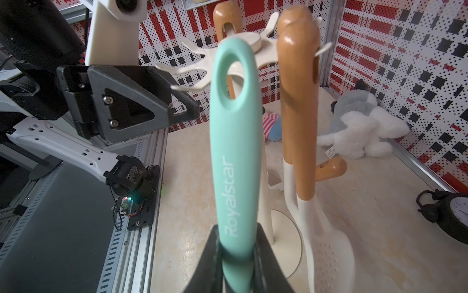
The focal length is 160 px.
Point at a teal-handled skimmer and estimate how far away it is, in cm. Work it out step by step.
Position in the image: (234, 115)
Edge pixels: (212, 165), (260, 164)
Size in the image = sqrt((260 - 212)^2 + (165 - 164)^2) = 48 px
Actual size: about 2.1 cm
Depth = focal length * actual size / size in the image = 160 * 2.1 / 48 = 7.0 cm
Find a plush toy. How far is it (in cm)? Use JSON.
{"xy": [363, 123], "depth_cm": 41.0}
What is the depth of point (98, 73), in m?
0.139
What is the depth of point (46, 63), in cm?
17.9
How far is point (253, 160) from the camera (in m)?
0.070
